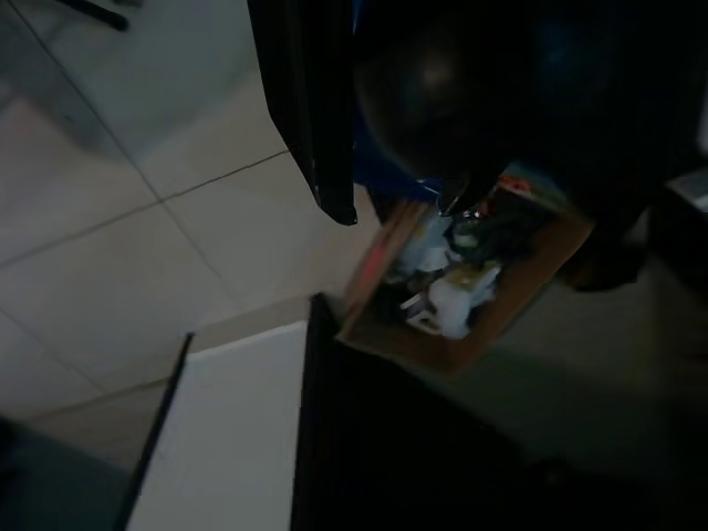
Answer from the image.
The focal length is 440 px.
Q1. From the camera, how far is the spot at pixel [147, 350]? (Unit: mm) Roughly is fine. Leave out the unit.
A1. 984

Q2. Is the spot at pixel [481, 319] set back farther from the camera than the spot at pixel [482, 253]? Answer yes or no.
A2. Yes.

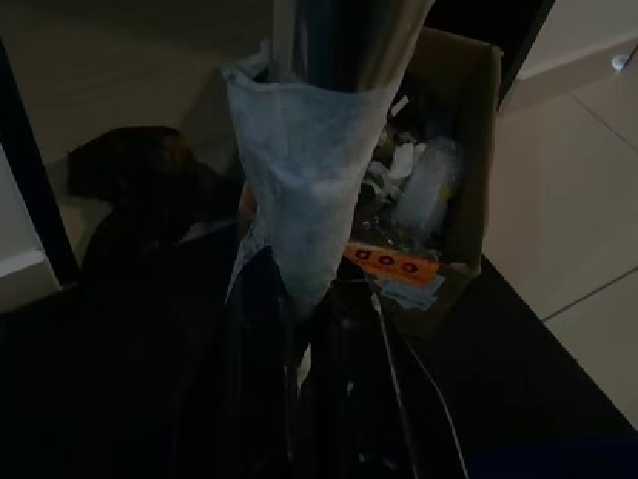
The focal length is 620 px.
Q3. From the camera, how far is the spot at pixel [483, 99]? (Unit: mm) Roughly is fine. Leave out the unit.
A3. 829

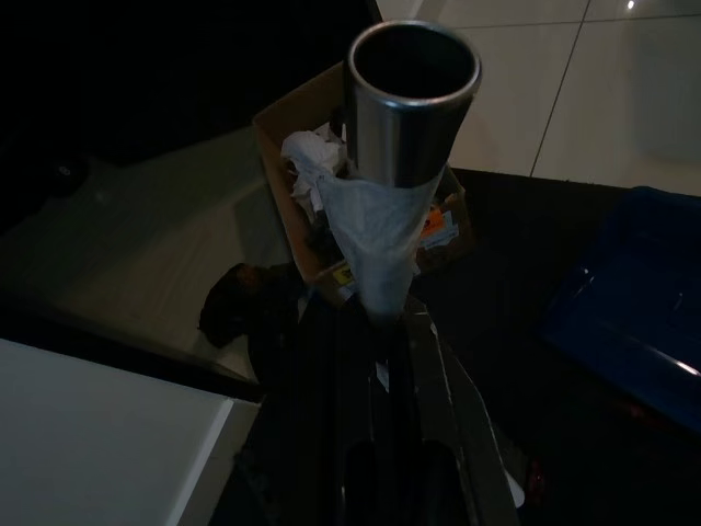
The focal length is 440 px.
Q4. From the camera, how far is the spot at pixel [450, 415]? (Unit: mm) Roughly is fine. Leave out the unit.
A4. 66

